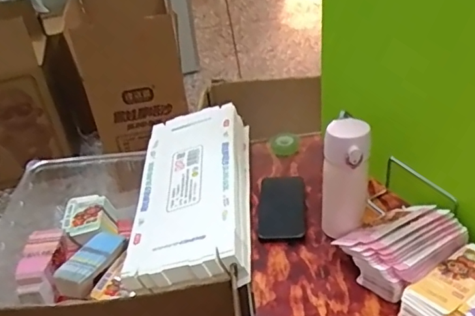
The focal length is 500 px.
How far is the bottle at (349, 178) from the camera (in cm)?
77.0
